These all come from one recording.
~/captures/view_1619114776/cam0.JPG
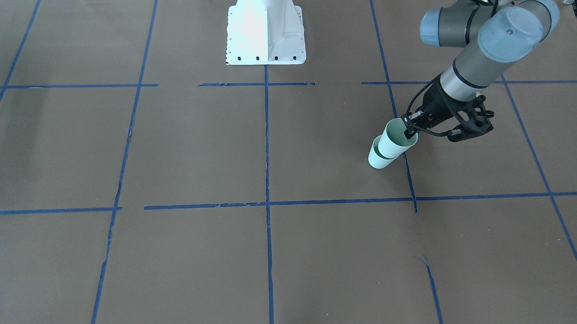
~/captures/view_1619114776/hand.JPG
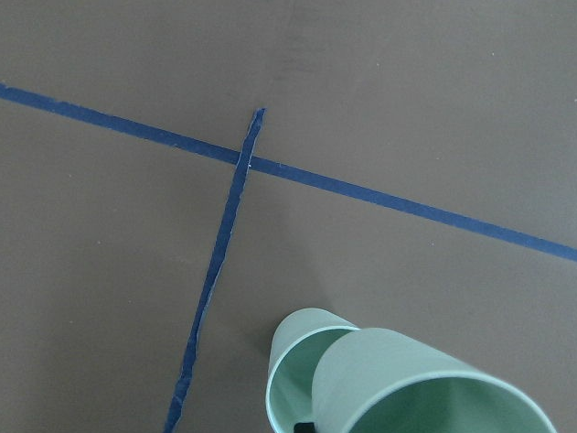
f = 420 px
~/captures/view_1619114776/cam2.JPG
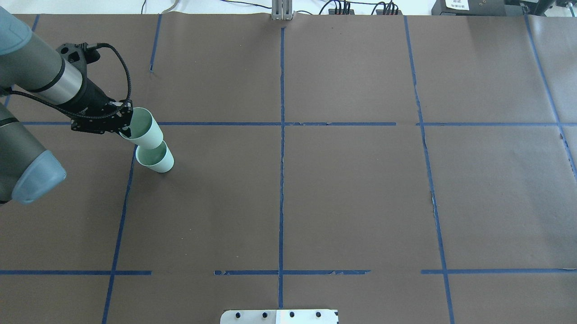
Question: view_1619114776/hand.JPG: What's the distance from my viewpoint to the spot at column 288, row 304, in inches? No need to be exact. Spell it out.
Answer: twelve inches

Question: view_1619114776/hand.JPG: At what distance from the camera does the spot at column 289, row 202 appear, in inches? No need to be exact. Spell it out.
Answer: twelve inches

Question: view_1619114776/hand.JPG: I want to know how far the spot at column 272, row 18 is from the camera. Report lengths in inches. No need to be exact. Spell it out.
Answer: twelve inches

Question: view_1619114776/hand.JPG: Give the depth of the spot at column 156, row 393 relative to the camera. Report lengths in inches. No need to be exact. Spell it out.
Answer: twelve inches

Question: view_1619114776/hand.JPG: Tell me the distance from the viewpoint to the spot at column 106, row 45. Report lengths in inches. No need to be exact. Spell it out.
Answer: eleven inches

